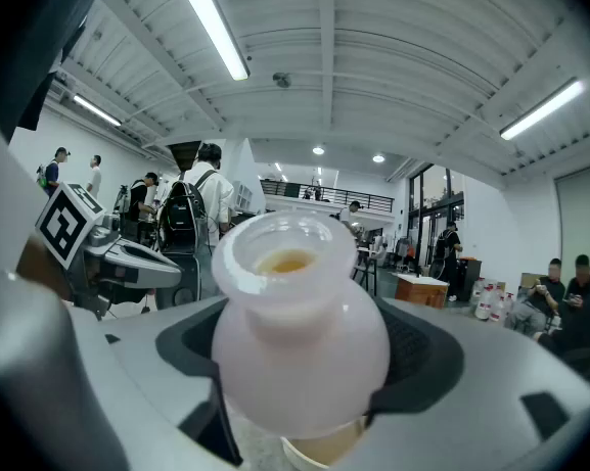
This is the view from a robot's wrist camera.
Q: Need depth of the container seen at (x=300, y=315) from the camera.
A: approximately 5.7 centimeters
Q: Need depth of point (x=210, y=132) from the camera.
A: approximately 234.0 centimeters
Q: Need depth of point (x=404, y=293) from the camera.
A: approximately 168.4 centimeters
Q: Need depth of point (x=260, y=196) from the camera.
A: approximately 560.4 centimeters
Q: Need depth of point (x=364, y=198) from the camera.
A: approximately 734.5 centimeters
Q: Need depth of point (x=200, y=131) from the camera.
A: approximately 236.3 centimeters
